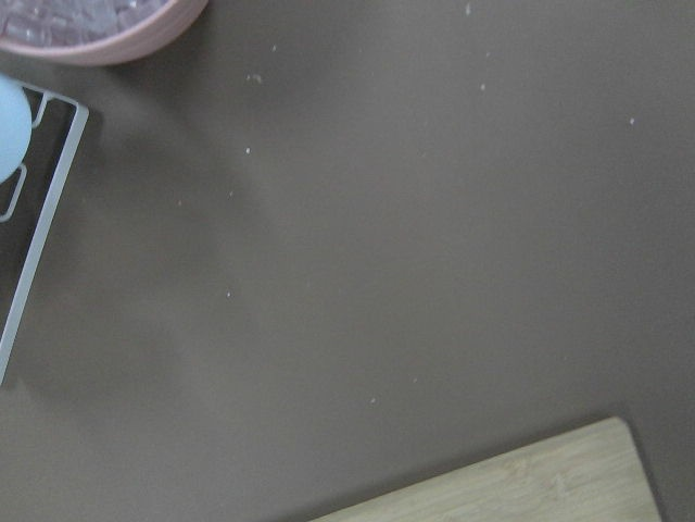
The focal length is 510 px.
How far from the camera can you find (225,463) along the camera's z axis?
38.0 cm

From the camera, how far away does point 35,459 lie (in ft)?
1.247

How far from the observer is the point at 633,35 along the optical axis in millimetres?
377

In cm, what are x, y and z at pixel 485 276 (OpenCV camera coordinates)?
(10.3, 1.0, 37.9)

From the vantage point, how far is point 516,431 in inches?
14.99

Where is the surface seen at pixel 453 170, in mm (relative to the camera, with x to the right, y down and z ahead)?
(79, -70, 378)

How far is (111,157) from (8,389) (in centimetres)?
19.2

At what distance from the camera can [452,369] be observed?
0.380m

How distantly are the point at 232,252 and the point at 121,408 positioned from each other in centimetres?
14.4

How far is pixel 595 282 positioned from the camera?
1.245ft

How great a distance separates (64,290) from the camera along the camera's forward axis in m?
0.379

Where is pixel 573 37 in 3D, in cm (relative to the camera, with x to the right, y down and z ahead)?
(16.9, -16.9, 37.7)

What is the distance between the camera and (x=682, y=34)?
1.235ft

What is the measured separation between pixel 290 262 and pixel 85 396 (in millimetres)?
185

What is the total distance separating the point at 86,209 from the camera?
0.379m

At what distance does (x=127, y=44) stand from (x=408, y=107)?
194 mm

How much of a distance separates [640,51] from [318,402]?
0.357 metres
